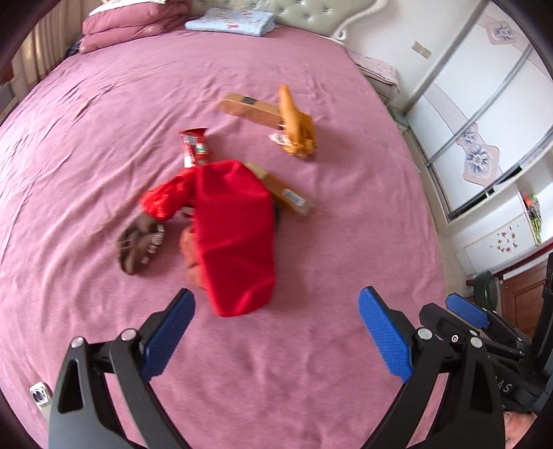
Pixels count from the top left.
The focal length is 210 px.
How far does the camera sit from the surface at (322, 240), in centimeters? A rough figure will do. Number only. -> 32
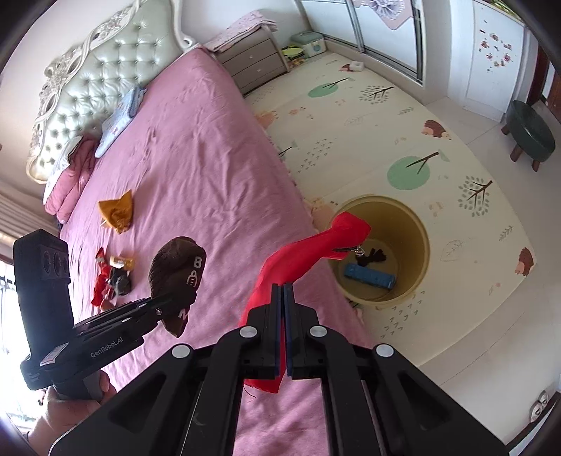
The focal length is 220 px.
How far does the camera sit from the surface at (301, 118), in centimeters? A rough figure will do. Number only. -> 108
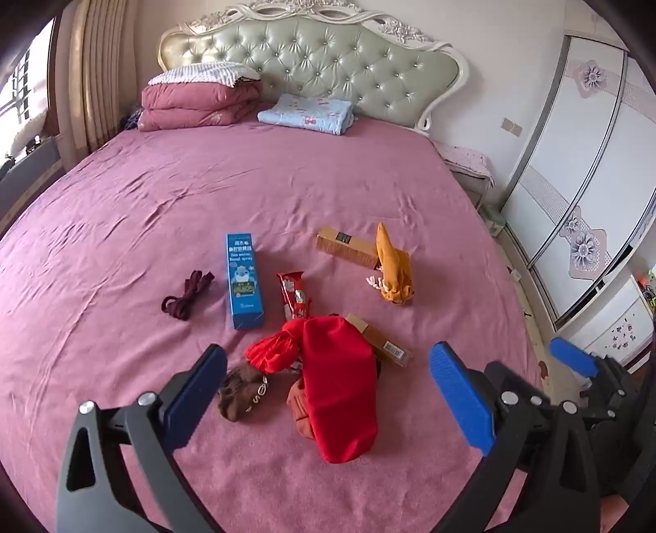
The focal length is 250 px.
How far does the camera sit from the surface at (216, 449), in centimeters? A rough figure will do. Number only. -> 25
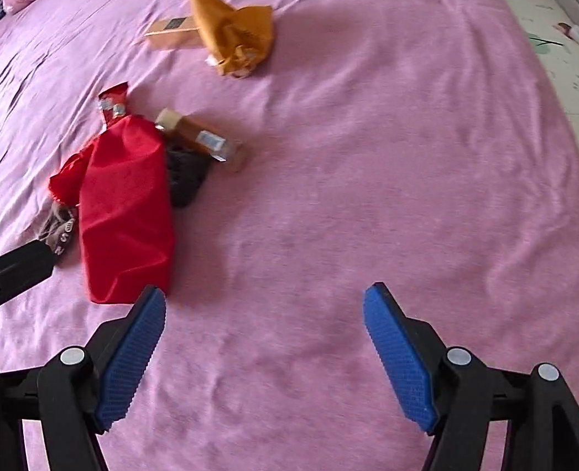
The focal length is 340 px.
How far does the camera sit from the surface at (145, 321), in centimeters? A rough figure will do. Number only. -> 10
